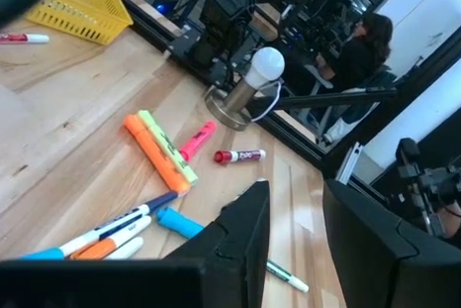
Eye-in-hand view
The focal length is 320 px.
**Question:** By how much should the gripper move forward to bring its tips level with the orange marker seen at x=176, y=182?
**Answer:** About 23.2 centimeters

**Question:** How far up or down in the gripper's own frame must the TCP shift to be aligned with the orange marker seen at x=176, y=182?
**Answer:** Down by 11.5 centimeters

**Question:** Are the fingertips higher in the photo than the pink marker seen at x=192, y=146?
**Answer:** No

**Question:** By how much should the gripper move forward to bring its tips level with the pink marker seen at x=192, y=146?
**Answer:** About 32.0 centimeters

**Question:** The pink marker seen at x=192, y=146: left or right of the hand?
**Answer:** Left

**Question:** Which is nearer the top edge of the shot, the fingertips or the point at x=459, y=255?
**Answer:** The fingertips

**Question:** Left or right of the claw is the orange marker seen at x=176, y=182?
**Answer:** Left

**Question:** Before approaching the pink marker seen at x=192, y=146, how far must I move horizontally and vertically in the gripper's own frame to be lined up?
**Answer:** Left by 12.0 centimeters and down by 10.4 centimeters

